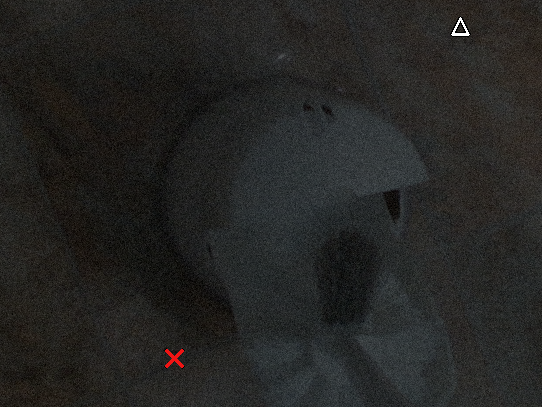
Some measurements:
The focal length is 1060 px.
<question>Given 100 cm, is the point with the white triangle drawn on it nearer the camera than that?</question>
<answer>Yep</answer>
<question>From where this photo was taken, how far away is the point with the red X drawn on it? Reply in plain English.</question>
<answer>Depth: 60.7 cm.</answer>
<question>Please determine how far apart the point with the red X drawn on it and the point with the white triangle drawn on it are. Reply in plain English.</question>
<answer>roughly 25.2 cm</answer>
